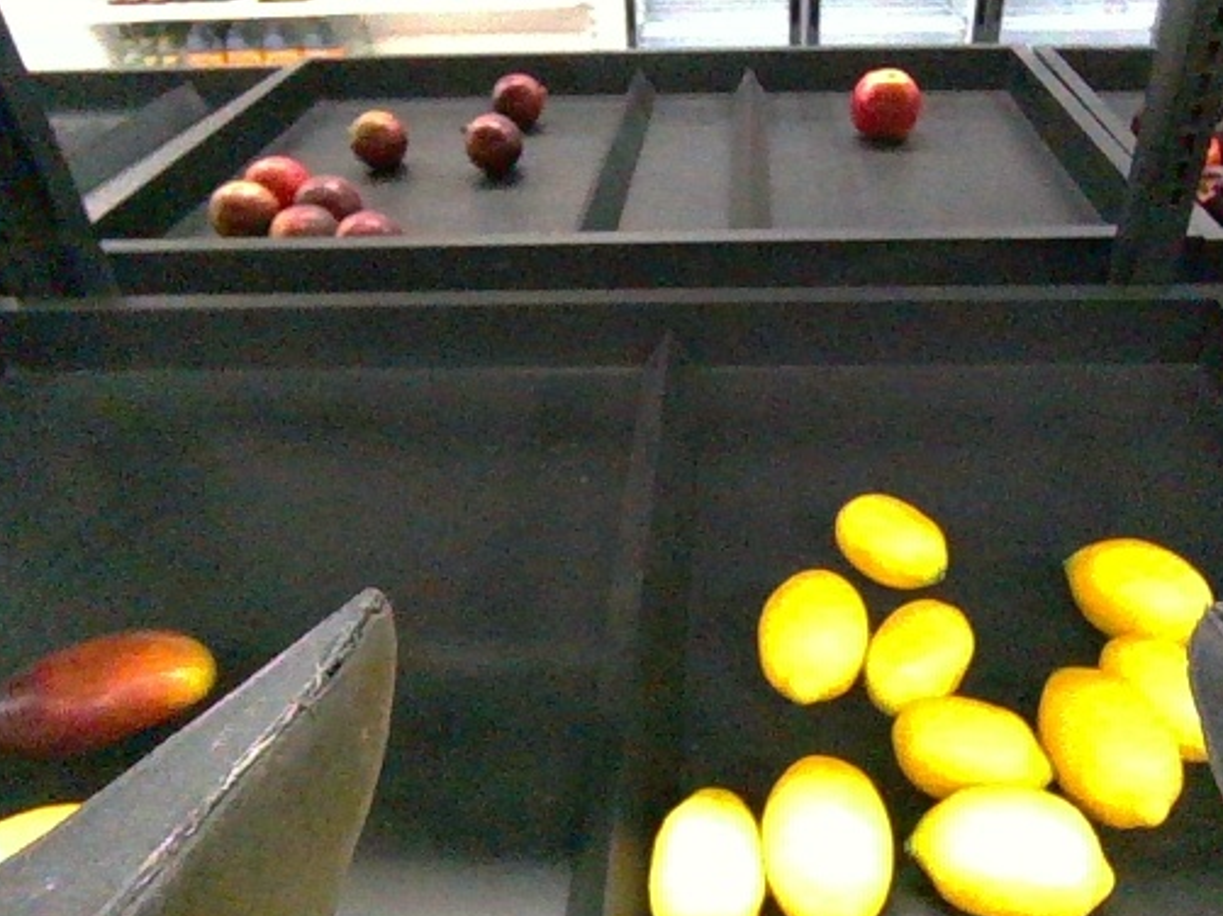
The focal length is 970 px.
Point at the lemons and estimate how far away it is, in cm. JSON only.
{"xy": [827, 846], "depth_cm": 47.3}
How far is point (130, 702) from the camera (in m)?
0.56
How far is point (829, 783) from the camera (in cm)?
50.2
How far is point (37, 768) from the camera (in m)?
0.56
